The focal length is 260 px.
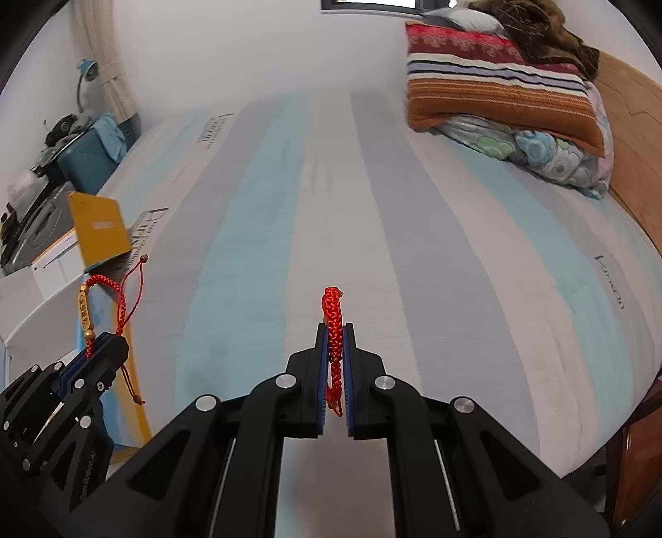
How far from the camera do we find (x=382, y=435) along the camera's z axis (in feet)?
0.201

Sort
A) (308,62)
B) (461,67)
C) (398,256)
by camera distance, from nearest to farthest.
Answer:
1. (398,256)
2. (461,67)
3. (308,62)

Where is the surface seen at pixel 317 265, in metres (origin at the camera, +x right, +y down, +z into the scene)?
(-0.031, -0.007, 0.368)

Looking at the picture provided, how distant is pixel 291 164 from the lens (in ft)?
1.889

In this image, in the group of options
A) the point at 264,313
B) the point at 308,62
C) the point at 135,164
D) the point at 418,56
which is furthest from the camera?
the point at 308,62

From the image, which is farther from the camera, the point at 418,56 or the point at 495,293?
the point at 418,56

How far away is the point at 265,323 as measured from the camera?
12.06 inches

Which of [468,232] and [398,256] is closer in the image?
[398,256]

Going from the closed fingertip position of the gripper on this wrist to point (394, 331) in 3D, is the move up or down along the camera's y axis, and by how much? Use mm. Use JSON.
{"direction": "down", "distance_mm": 38}

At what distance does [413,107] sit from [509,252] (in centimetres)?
56.2

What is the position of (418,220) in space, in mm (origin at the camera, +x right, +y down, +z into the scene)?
(140, -86, 429)

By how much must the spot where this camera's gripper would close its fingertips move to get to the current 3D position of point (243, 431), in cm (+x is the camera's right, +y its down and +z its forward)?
(-2.4, 0.3, -7.9)

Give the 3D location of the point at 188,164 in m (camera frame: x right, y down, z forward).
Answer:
(-0.464, -0.326, 0.642)

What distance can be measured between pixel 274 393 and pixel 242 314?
27.3 centimetres

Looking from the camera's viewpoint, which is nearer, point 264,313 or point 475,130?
point 264,313

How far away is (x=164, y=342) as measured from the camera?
0.286 m

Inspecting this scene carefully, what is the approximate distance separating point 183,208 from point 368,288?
45.3 centimetres

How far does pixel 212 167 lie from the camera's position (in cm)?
60.8

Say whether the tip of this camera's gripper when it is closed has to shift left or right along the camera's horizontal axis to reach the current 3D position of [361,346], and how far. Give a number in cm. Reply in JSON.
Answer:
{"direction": "right", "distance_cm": 2.5}

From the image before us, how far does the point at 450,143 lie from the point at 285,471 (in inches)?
34.07

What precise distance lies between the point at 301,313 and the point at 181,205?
16.58 inches

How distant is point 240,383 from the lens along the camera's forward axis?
10.12 inches

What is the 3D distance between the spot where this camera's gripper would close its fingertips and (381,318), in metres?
0.187

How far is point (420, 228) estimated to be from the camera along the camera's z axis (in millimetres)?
415

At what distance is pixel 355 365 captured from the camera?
83 mm

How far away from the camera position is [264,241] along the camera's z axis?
407 millimetres

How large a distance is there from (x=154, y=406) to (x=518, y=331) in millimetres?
500
